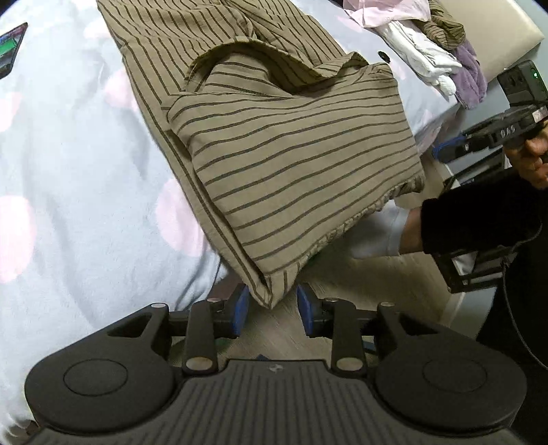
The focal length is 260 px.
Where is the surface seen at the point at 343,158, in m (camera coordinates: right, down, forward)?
(0.060, -0.062, 0.211)

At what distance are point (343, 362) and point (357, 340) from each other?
0.51 inches

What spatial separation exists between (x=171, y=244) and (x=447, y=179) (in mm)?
1372

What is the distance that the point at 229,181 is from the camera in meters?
0.165

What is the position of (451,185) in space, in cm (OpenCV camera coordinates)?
(86.8, -21.6, 102.4)

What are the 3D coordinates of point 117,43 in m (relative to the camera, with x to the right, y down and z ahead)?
(-0.185, -0.219, 0.195)

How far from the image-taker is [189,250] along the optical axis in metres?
0.173

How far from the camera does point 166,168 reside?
0.186m

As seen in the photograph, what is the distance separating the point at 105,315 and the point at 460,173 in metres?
1.429

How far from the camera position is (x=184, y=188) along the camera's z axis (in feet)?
0.602

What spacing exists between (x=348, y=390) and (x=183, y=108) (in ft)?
0.620

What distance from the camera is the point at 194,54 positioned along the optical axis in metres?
0.218

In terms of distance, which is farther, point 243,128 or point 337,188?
point 337,188

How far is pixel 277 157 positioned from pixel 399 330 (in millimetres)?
143

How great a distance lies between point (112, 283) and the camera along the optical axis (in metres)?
0.145

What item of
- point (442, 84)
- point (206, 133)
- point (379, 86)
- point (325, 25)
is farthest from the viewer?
point (442, 84)

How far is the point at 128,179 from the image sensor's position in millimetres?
172

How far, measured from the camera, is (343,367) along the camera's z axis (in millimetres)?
58

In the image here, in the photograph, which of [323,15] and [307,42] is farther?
[323,15]

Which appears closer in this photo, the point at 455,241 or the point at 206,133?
the point at 206,133

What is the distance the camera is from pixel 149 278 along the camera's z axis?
0.524 ft

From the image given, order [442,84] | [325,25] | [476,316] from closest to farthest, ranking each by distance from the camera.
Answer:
[325,25]
[442,84]
[476,316]

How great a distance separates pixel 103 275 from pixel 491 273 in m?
1.105
